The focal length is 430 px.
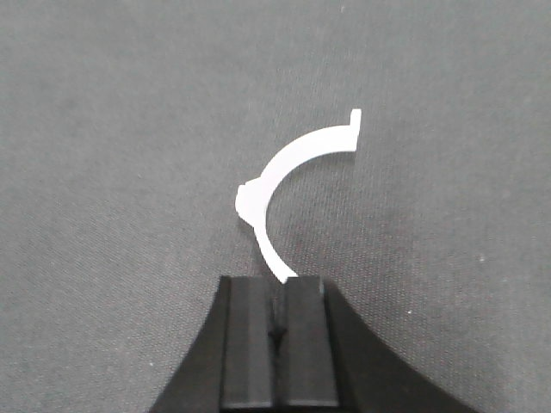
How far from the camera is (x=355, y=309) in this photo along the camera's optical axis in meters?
0.246

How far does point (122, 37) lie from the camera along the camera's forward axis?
1.231 ft

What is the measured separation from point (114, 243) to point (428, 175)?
0.694 feet

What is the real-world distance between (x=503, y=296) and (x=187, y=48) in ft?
0.969

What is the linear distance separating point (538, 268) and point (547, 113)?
0.115 m

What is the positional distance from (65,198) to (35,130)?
7.3 cm

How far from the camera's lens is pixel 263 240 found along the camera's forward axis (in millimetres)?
261

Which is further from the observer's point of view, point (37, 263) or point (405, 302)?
point (37, 263)

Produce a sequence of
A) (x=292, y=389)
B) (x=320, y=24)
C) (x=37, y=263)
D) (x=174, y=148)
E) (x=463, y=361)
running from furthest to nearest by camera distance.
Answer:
(x=320, y=24), (x=174, y=148), (x=37, y=263), (x=463, y=361), (x=292, y=389)

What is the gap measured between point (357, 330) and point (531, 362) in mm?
192

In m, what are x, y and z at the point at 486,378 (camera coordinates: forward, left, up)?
(0.225, -0.111, -0.097)

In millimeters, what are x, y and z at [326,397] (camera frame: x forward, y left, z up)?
(75, -9, -36)

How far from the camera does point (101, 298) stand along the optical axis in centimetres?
26.6

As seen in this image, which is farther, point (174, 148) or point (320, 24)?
point (320, 24)

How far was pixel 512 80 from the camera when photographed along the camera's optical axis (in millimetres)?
312

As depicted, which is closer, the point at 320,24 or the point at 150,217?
the point at 150,217

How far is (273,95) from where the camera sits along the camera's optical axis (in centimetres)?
32.9

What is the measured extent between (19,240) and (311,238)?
19.6 cm

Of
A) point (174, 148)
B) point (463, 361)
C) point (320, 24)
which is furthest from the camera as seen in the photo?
point (320, 24)

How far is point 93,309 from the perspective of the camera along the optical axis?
0.263m

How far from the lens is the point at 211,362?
8.0 cm

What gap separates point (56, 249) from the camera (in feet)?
0.934

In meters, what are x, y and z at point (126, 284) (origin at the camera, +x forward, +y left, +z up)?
(0.268, 0.091, -0.058)
